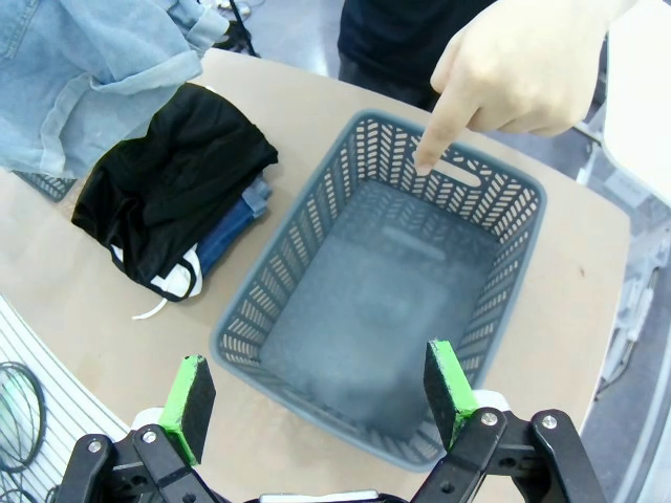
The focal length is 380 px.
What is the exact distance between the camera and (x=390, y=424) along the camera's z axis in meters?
0.39

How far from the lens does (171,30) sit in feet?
0.82

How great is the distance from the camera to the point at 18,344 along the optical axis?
446 mm

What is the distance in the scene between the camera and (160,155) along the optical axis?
432 millimetres

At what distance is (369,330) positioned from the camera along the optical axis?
431mm

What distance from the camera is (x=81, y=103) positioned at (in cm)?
26.9

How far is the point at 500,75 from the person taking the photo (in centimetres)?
16.7

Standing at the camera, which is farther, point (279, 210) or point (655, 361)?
point (655, 361)

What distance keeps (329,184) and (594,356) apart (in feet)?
1.31

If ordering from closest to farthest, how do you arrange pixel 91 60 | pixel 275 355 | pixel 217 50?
1. pixel 91 60
2. pixel 275 355
3. pixel 217 50

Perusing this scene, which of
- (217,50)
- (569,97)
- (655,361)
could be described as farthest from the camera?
(655,361)

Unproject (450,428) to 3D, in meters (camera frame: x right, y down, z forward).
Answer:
(0.034, 0.050, 0.102)

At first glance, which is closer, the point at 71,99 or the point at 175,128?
the point at 71,99

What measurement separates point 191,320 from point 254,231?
14.0cm

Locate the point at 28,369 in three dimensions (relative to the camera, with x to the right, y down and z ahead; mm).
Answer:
(-472, 169, 431)

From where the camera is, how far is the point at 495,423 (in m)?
0.09

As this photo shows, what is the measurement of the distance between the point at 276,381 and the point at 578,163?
1.78 metres

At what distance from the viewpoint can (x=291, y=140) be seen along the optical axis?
21.15 inches

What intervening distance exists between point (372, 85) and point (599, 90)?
171.6cm

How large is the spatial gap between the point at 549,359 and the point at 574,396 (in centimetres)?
6.0

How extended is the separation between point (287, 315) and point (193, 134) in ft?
0.84

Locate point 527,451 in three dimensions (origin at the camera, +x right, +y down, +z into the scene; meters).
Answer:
(0.051, 0.051, 0.083)

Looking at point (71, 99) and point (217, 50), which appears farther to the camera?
point (217, 50)
